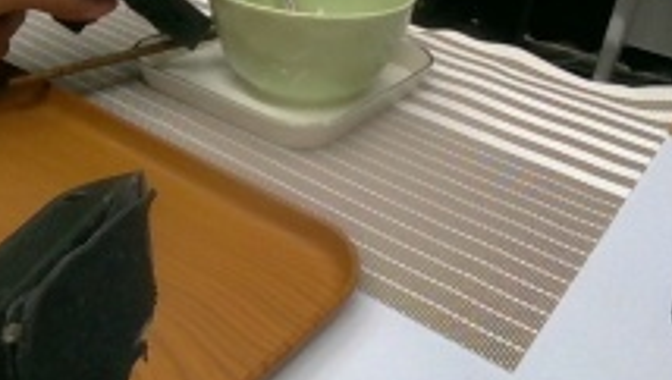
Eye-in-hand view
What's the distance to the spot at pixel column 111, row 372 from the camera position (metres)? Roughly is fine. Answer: about 0.09 metres
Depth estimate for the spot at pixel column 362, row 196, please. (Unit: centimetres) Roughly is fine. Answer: about 33 centimetres
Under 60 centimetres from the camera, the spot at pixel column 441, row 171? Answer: yes
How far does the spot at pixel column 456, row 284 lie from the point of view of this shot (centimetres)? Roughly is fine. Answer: about 28 centimetres
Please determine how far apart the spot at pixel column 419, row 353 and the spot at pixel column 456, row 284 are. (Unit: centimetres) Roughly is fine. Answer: about 4 centimetres
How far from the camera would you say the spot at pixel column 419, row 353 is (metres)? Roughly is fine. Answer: about 0.25 metres
